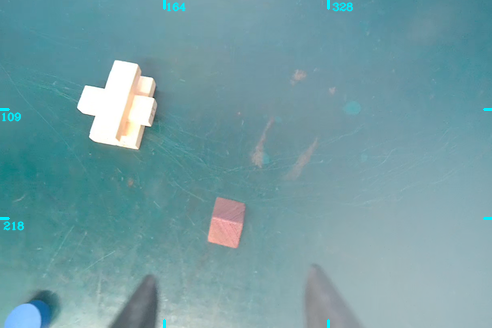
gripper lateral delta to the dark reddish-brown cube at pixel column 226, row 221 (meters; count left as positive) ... -0.010
